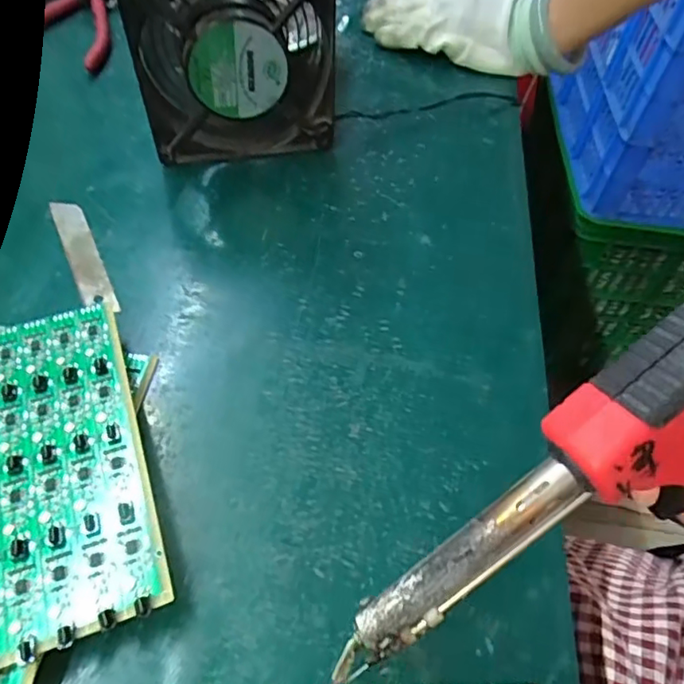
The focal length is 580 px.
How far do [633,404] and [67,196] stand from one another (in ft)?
1.132

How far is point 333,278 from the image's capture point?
0.338 metres

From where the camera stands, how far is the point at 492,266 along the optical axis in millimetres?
347

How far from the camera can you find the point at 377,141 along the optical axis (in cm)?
41.0

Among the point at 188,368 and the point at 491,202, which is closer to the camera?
the point at 188,368

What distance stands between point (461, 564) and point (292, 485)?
3.96 inches

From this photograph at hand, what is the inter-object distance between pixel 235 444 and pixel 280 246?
132mm

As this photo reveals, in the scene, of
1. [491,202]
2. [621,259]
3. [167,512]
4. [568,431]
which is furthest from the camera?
[621,259]

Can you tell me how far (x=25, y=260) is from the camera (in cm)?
33.9

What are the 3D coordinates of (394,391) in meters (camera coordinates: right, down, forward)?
(0.027, 0.025, 0.292)

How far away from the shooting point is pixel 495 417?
0.935ft

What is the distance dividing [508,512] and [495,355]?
137 millimetres

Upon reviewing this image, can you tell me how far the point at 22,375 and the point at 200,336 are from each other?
8.5cm

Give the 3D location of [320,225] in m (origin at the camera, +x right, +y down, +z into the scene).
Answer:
(-0.014, -0.073, 0.361)

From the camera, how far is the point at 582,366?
1.158 metres

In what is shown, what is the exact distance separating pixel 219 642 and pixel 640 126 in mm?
764

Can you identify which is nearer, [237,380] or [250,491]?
[250,491]

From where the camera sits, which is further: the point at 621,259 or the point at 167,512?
the point at 621,259

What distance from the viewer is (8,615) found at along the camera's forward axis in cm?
20.9

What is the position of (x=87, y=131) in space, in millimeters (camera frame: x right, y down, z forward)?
(-182, -150, 411)

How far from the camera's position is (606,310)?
3.339ft

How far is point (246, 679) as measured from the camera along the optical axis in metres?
0.216

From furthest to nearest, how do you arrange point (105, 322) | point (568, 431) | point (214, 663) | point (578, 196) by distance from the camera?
point (578, 196) → point (105, 322) → point (214, 663) → point (568, 431)
